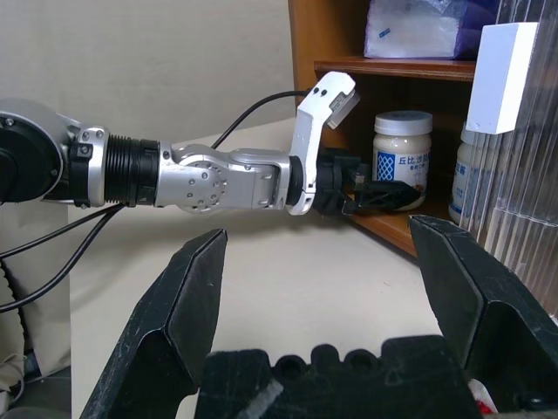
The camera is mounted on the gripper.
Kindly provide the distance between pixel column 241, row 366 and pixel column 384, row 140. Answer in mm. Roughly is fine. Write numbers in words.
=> two hundred eighty-six millimetres
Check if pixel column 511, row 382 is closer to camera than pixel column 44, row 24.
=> yep
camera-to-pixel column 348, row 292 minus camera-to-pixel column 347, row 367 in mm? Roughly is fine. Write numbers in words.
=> one hundred ninety-eight millimetres
